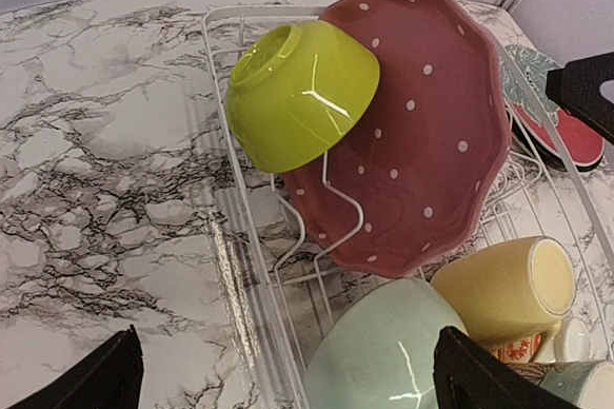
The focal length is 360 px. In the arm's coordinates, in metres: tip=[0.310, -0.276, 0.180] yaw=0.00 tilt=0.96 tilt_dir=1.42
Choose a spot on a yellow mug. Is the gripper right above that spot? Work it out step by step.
Yellow mug: at (510, 291)
Going straight down, the gripper lands at: (238, 353)
Gap right in the picture ≈ 0.160 m
Gap up in the picture ≈ 0.024 m
Picture right, in the arm's axes = (cos(yaw), sin(yaw)) = (cos(0.00), sin(0.00)) = (1.000, 0.000)
Picture up, in the arm's axes = (-sin(yaw), cos(yaw)) = (0.000, 1.000)
Move = gap right × picture right + gap up × picture up = 0.160 × (1.000, 0.000) + 0.024 × (0.000, 1.000) = (0.160, 0.024) m
New position = tip + move = (0.310, -0.276) + (0.160, 0.024) = (0.470, -0.252) m
Distance to move = √(0.160² + 0.024²) = 0.162 m
Lined up (within 0.02 m)? 0.162 ≥ 0.02, so no
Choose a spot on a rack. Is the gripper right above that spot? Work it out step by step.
Rack: at (303, 293)
Going straight down, the gripper lands at: (238, 353)
Gap right in the picture ≈ 0.051 m
Gap up in the picture ≈ 0.048 m
Picture right, in the arm's axes = (cos(yaw), sin(yaw)) = (cos(0.00), sin(0.00)) = (1.000, 0.000)
Picture up, in the arm's axes = (-sin(yaw), cos(yaw)) = (0.000, 1.000)
Move = gap right × picture right + gap up × picture up = 0.051 × (1.000, 0.000) + 0.048 × (0.000, 1.000) = (0.051, 0.048) m
New position = tip + move = (0.310, -0.276) + (0.051, 0.048) = (0.361, -0.228) m
Distance to move = √(0.051² + 0.048²) = 0.070 m
Lined up (within 0.02 m)? 0.070 ≥ 0.02, so no
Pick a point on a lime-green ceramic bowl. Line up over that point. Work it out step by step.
Lime-green ceramic bowl: at (303, 83)
Going straight down, the gripper lands at: (238, 353)
Gap right in the picture ≈ 0.019 m
Gap up in the picture ≈ 0.138 m
Picture right, in the arm's axes = (cos(yaw), sin(yaw)) = (cos(0.00), sin(0.00)) = (1.000, 0.000)
Picture up, in the arm's axes = (-sin(yaw), cos(yaw)) = (0.000, 1.000)
Move = gap right × picture right + gap up × picture up = 0.019 × (1.000, 0.000) + 0.138 × (0.000, 1.000) = (0.019, 0.138) m
New position = tip + move = (0.310, -0.276) + (0.019, 0.138) = (0.329, -0.138) m
Distance to move = √(0.019² + 0.138²) = 0.139 m
Lined up already (within 0.02 m)? 0.139 ≥ 0.02, so no
